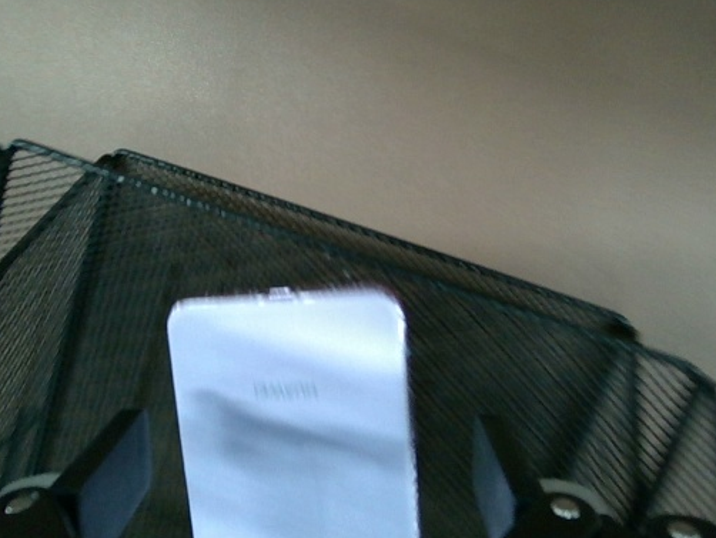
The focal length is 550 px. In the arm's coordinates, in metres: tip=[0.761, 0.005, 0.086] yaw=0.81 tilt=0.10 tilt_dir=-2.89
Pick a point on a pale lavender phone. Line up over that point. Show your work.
Pale lavender phone: pixel (294, 440)
Going straight down, the gripper lands at: (318, 421)
Gap right in the picture ≈ -0.008 m
Gap up in the picture ≈ -0.006 m
Picture right, in the arm's axes = (cos(yaw), sin(yaw)) = (cos(0.81), sin(0.81)) = (0.689, 0.724)
Picture up, in the arm's axes = (-sin(yaw), cos(yaw)) = (-0.724, 0.689)
Move = gap right · picture right + gap up · picture up = -0.008 · (0.689, 0.724) + (-0.006) · (-0.724, 0.689) = (-0.001, -0.010) m
Goal = tip + move = (0.761, 0.005) + (-0.001, -0.010) = (0.760, -0.005) m
Distance to move = √((-0.001)² + (-0.010)²) = 0.010 m
Already lined up (within 0.02 m)? 0.010 < 0.02, so yes
